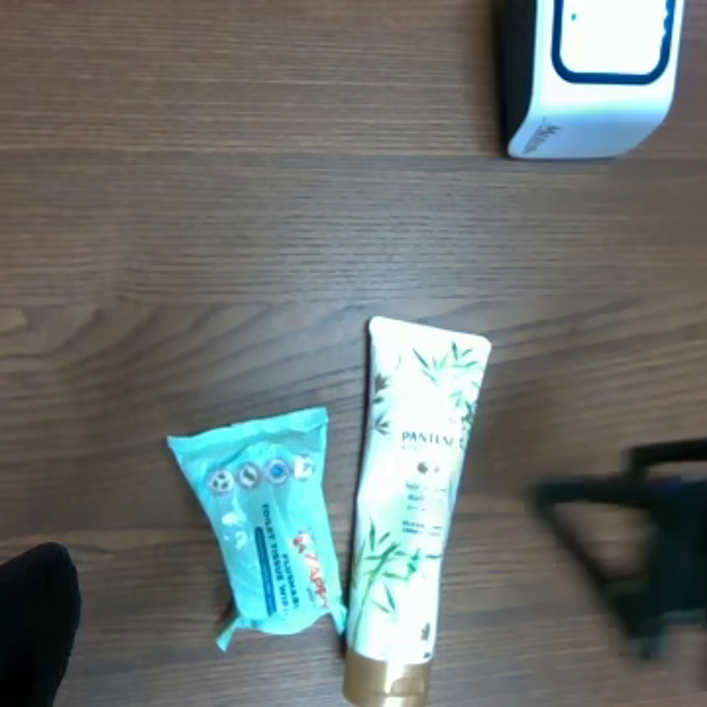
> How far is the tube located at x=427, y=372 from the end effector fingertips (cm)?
27.7 cm
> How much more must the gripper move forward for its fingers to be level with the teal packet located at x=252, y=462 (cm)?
21.6 cm
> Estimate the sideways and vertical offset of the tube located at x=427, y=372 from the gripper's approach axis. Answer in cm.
Right by 1.4 cm, then down by 10.0 cm
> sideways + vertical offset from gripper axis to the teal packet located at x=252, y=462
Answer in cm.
Left by 8.2 cm, then down by 13.4 cm
